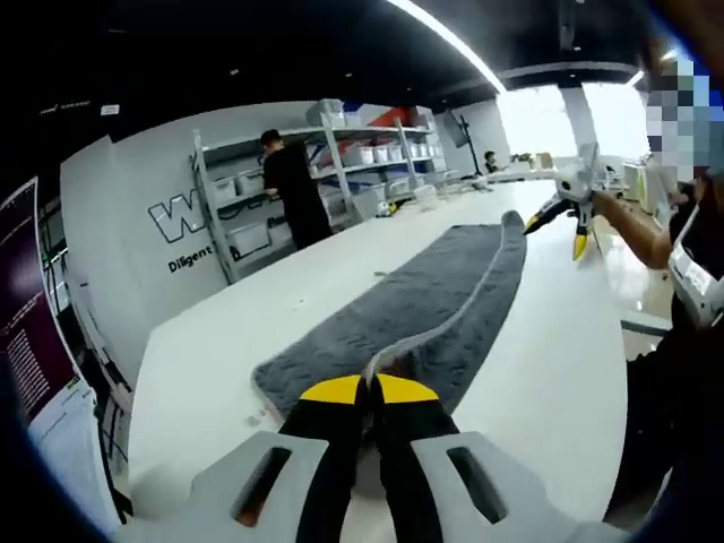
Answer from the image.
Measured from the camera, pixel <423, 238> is 74.9 cm away.
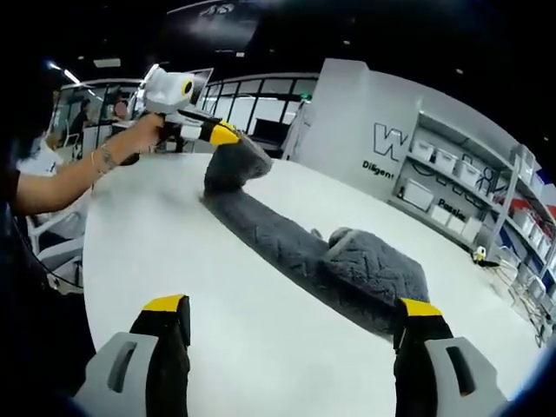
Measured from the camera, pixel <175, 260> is 18.3 cm away.
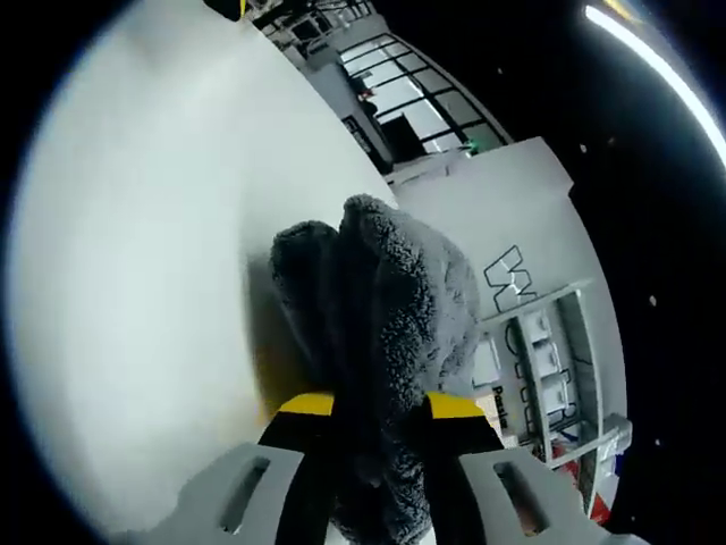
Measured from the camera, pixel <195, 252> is 8.9 cm away.
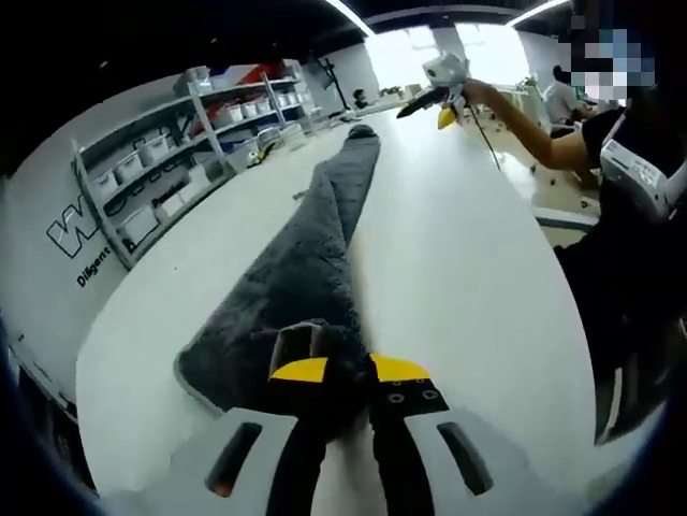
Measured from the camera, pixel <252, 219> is 51.4 cm away.
